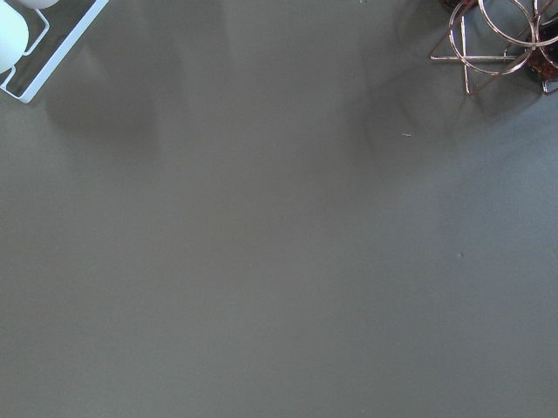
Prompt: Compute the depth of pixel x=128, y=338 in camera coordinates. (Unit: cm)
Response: 41.4

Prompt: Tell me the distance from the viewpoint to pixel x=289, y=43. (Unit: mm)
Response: 451

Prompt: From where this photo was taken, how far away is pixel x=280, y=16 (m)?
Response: 0.454

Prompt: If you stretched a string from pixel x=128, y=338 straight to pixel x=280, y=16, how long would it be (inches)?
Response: 15.1

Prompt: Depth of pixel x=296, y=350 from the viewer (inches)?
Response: 16.3

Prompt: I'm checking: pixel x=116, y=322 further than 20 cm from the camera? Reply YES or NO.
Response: YES.

